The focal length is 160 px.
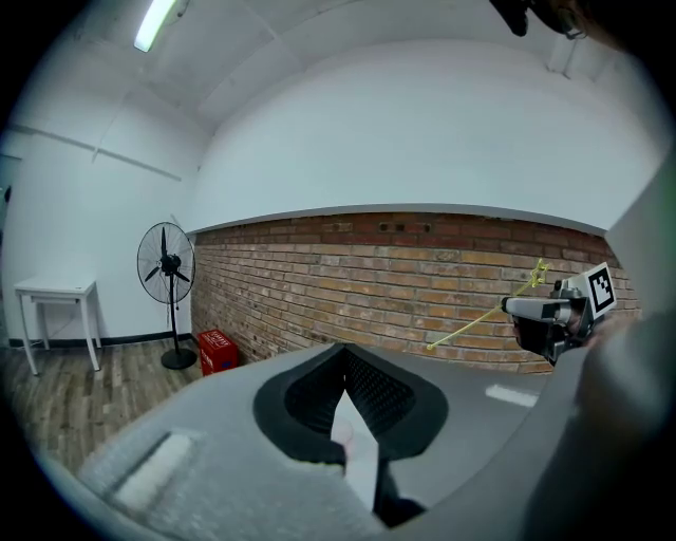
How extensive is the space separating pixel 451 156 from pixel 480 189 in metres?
0.17

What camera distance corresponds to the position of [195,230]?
1.34m

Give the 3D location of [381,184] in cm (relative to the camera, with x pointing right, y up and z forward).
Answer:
(16.6, 33.5, 58.1)

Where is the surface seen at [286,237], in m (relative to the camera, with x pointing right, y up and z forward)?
(-0.325, 0.191, 0.937)

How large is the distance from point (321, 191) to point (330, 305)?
1.806 ft

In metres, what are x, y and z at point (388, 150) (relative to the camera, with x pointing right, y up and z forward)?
(0.206, 0.505, 0.577)

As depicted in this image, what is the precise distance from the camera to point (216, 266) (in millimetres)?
1300

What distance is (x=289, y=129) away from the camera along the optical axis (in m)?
0.84

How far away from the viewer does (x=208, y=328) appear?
1.33 meters

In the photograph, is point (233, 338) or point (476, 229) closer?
point (476, 229)

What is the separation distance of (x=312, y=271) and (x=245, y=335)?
0.78 m

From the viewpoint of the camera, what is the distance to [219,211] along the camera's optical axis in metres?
1.10

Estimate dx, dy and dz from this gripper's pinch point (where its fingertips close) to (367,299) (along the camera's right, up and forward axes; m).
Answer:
(0.115, -0.089, 0.603)

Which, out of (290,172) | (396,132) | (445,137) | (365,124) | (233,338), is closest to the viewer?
(445,137)

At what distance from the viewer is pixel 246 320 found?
1049 millimetres

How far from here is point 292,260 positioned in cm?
90.6

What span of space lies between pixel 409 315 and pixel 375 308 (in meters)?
0.15

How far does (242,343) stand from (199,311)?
950mm

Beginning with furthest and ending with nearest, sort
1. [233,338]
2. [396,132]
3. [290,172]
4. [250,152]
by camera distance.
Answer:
[233,338], [250,152], [290,172], [396,132]

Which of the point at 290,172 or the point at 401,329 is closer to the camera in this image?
the point at 401,329

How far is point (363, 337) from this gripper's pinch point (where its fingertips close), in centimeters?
65.8

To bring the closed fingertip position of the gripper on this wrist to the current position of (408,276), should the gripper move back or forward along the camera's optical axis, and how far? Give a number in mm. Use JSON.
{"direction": "forward", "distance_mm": 538}

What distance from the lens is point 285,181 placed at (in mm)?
793

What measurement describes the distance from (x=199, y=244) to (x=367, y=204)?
6.691 ft

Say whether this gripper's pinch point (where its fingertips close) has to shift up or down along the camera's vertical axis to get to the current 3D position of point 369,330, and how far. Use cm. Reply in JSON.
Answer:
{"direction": "down", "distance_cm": 23.0}

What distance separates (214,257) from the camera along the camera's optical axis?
4.350 ft

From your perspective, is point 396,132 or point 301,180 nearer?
point 396,132
